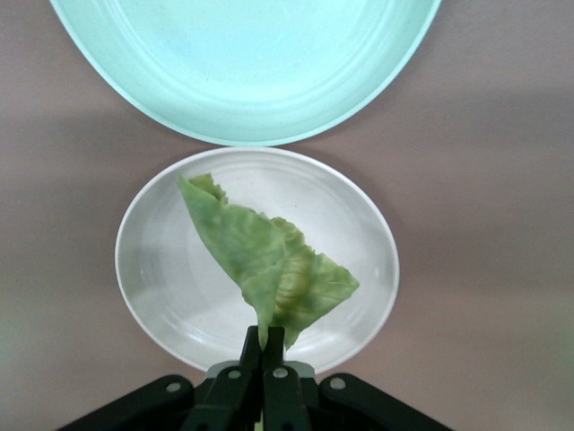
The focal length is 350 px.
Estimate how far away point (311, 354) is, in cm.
27.9
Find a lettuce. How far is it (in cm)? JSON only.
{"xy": [291, 285], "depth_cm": 15.2}
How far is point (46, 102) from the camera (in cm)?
21.8
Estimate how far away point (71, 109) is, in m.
0.219
